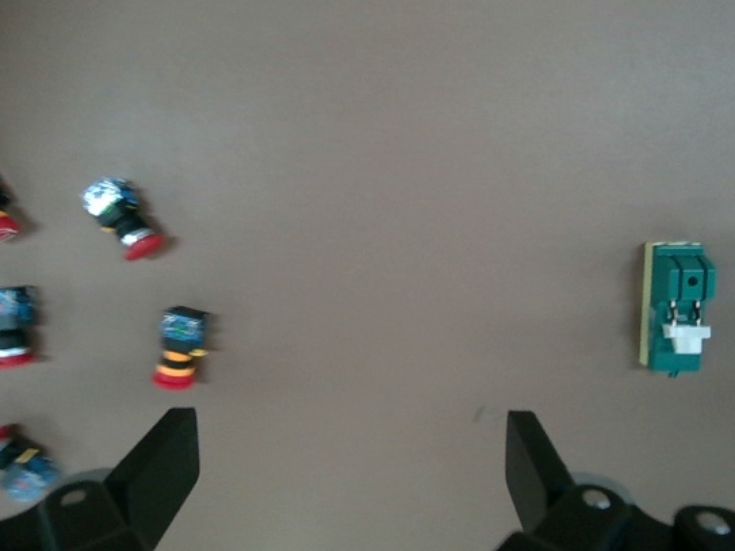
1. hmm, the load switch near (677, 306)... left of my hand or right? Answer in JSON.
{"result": "right"}
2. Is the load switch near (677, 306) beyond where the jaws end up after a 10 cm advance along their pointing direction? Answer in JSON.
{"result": true}
